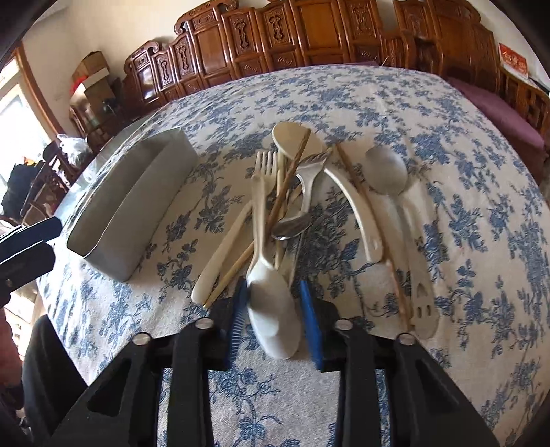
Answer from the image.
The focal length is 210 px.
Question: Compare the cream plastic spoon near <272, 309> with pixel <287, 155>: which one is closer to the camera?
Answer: the cream plastic spoon near <272, 309>

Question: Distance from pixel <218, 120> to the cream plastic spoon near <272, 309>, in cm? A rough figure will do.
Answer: 36 cm

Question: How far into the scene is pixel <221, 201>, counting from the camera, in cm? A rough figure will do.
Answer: 21 cm

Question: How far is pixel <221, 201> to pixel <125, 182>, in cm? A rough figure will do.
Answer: 20 cm

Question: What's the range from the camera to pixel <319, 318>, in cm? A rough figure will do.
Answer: 8 cm

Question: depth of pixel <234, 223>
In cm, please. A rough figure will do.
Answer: 18 cm

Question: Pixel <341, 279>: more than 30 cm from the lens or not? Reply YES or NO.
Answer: NO

